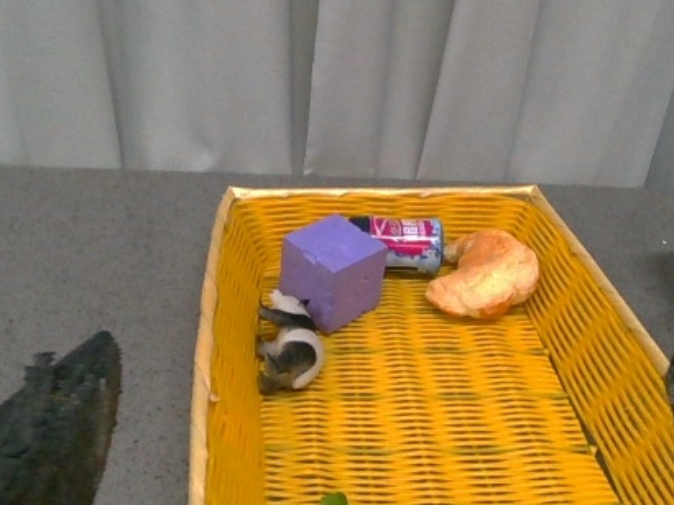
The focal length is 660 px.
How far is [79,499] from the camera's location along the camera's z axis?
0.285 ft

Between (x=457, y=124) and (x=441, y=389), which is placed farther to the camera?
(x=457, y=124)

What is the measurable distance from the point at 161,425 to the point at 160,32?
0.394m

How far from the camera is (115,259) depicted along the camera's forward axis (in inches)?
22.66

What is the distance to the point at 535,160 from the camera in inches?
28.87

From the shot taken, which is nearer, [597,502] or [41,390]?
[41,390]

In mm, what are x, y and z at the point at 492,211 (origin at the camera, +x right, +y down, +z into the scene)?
(140, -37, 592)

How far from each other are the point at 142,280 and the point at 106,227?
93 millimetres

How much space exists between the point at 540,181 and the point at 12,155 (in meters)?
0.581

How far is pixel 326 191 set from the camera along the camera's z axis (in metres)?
0.575

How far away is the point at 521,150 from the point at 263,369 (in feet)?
1.369

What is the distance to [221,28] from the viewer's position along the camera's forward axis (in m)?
0.622

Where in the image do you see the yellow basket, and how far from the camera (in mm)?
[206, 393], 363 mm

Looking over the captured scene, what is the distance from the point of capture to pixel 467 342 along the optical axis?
19.90 inches

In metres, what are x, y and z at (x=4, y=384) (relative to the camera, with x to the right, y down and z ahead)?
(-0.230, 0.091, 0.449)

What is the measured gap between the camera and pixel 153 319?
51.4 centimetres

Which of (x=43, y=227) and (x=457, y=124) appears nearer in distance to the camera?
(x=43, y=227)

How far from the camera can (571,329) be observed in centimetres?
48.6
